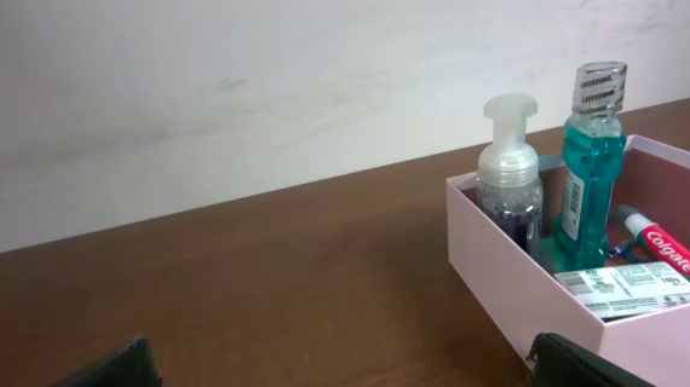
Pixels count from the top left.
The camera is separated from the mouthwash bottle near (593,146) by 29 centimetres.
To be in line with the mouthwash bottle near (593,146), the fingertips should slide 18 centimetres to the right.
